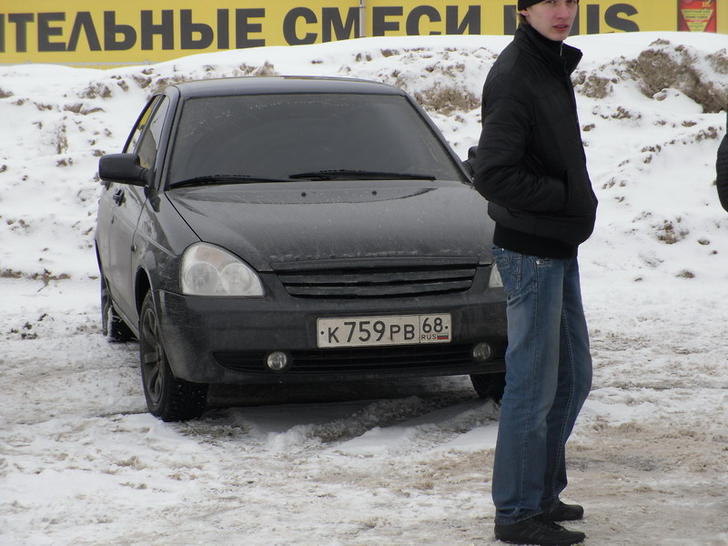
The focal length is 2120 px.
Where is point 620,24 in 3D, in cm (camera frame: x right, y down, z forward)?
(442, -429, 3662)

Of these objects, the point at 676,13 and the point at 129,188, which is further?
the point at 676,13

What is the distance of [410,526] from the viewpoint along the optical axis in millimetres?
6609

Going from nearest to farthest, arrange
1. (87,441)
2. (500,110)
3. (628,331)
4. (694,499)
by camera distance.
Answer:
(500,110) < (694,499) < (87,441) < (628,331)

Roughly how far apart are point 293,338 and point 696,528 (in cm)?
231

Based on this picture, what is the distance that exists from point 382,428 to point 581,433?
861mm

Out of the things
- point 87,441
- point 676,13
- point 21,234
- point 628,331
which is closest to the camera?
point 87,441

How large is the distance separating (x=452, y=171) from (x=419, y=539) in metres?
4.53

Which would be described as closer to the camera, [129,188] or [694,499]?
[694,499]

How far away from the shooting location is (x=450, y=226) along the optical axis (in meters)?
9.05

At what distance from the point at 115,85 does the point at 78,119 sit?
1.97 meters

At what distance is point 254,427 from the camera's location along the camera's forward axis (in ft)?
29.8

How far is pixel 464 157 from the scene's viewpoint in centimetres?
2241

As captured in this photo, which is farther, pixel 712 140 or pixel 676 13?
pixel 676 13

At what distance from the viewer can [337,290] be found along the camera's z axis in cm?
845

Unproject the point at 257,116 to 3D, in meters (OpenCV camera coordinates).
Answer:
(-0.54, -0.79, 10.63)

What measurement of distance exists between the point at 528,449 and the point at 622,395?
12.7 feet

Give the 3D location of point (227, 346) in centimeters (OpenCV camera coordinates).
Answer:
(-54, 29, 841)

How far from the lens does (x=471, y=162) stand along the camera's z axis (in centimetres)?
1087

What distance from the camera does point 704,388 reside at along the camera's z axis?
404 inches

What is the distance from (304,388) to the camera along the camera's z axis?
10.7 metres

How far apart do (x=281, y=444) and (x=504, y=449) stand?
7.72 feet

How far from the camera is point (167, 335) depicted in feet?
28.4
